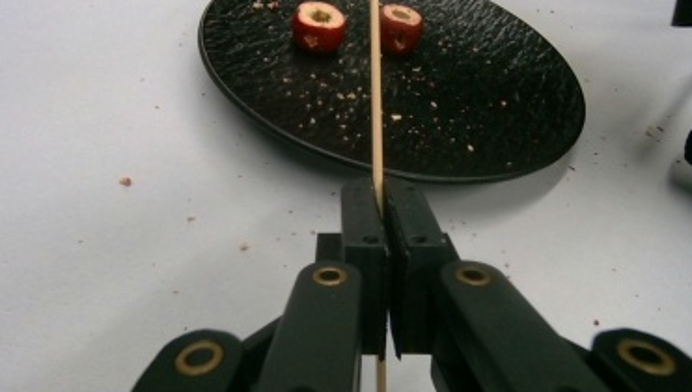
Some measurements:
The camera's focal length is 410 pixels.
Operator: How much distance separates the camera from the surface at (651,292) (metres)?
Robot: 0.17 metres
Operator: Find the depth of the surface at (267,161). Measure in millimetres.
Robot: 179 millimetres
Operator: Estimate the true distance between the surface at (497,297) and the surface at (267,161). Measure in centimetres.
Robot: 13 centimetres
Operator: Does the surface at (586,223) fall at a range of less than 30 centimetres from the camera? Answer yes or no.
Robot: yes
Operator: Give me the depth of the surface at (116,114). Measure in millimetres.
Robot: 182 millimetres
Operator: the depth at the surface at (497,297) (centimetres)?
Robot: 7 centimetres
